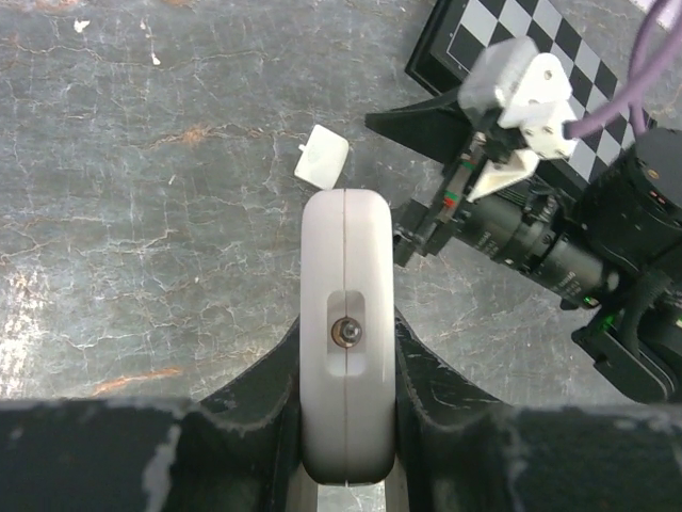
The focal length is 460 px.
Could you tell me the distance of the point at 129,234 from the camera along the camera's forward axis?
1.030 ft

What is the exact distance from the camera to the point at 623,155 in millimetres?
227

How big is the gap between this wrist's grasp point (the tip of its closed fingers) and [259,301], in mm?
213

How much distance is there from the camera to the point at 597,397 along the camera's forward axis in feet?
1.719

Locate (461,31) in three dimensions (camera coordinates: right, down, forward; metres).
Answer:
(0.109, -0.203, 0.410)

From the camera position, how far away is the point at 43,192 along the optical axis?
0.293m

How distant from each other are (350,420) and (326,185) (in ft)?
1.011

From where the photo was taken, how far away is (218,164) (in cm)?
34.3

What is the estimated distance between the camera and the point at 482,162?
0.256 m

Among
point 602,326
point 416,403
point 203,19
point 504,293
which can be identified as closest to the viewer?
point 416,403

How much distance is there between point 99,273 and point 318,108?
0.207 meters

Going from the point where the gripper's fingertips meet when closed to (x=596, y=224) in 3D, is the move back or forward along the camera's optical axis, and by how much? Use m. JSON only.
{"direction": "forward", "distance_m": 0.098}

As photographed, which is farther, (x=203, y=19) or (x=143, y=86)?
(x=203, y=19)

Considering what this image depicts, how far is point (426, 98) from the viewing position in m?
0.435

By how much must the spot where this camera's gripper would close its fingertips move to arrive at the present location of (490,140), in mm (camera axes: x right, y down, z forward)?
(70, -76, 74)

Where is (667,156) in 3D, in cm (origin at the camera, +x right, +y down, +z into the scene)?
(16.1, -4.9, 21.9)

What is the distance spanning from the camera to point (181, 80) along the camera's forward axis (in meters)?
0.335

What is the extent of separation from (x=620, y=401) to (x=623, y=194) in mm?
430

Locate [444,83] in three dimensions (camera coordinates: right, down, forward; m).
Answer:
(0.096, -0.159, 0.422)

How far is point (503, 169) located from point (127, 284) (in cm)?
24.8

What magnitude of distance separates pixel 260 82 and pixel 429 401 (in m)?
0.336

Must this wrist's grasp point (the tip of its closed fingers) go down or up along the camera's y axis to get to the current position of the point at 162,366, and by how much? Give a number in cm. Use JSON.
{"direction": "down", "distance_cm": 5.6}

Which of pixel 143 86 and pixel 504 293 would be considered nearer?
pixel 143 86

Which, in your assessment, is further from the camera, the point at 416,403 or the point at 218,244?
the point at 218,244

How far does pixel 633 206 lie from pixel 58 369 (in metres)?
0.343

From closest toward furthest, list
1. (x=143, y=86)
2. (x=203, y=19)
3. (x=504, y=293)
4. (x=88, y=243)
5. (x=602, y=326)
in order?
(x=602, y=326) → (x=88, y=243) → (x=143, y=86) → (x=203, y=19) → (x=504, y=293)

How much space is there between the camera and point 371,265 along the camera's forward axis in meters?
0.081
